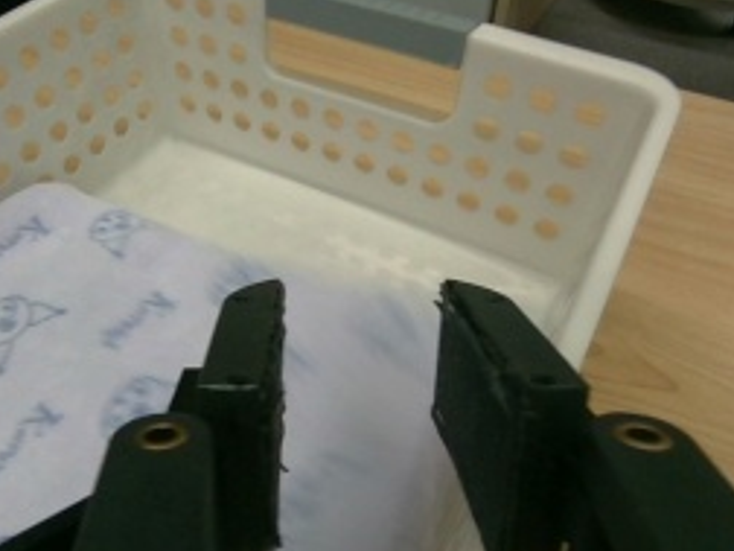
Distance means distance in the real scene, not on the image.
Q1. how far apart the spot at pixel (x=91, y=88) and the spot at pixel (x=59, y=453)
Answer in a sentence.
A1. The spot at pixel (x=91, y=88) and the spot at pixel (x=59, y=453) are 15.4 cm apart.

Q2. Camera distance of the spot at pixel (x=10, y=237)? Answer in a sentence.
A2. The spot at pixel (x=10, y=237) has a depth from the camera of 20.6 cm.

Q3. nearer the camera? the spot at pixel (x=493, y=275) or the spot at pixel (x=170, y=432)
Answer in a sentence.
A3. The spot at pixel (x=493, y=275) and the spot at pixel (x=170, y=432) differ in depth, and the closer of them is the spot at pixel (x=170, y=432).

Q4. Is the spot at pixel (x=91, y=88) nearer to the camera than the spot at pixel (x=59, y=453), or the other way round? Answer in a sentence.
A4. Between the spot at pixel (x=59, y=453) and the spot at pixel (x=91, y=88), the lens is nearest to the spot at pixel (x=59, y=453).

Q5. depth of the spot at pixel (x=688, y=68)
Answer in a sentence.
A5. Seen from the camera, the spot at pixel (x=688, y=68) lies at a depth of 147.4 cm.

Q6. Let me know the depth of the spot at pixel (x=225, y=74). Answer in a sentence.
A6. Relative to the camera, the spot at pixel (x=225, y=74) sits at a depth of 25.8 cm.

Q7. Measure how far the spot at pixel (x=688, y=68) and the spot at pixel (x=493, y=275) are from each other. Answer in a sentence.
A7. The distance from the spot at pixel (x=688, y=68) to the spot at pixel (x=493, y=275) is 146.5 cm.

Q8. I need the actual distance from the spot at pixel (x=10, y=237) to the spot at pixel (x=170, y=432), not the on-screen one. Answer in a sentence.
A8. Taking depth into account, the spot at pixel (x=10, y=237) and the spot at pixel (x=170, y=432) are 17.1 cm apart.

